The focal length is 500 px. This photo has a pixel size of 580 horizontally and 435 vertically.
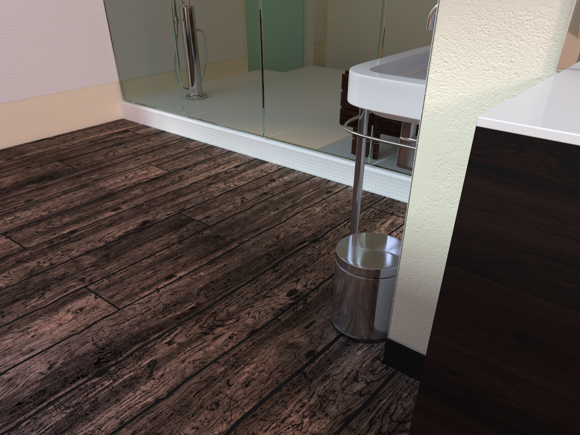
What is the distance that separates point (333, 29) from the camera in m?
2.27

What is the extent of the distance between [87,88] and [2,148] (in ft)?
2.20

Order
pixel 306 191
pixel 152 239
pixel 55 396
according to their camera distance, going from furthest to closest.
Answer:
pixel 306 191
pixel 152 239
pixel 55 396

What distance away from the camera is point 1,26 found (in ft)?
9.32

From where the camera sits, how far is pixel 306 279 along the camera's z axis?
1.82m

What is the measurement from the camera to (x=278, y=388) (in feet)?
4.53

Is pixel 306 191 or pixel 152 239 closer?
pixel 152 239

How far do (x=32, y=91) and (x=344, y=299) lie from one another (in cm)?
260

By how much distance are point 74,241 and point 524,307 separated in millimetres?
1850

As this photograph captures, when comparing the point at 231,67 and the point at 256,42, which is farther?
the point at 231,67

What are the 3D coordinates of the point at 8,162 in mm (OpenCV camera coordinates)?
(-1605, -426, 2858)

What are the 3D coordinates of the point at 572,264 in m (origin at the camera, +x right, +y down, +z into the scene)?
(0.33, 0.03, 0.59)

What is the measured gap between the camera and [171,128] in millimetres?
3314

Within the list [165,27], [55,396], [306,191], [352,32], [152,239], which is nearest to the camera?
[55,396]

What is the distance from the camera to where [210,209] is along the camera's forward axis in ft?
7.63

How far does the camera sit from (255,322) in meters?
1.62

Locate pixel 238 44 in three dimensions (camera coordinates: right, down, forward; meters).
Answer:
(-0.28, -1.03, 2.67)

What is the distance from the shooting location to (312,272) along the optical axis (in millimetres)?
1866

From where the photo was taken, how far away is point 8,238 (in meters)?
2.09

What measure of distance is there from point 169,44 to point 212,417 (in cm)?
242

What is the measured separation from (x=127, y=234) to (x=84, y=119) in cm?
167

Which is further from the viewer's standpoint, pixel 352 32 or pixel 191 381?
pixel 352 32

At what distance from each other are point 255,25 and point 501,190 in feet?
7.33
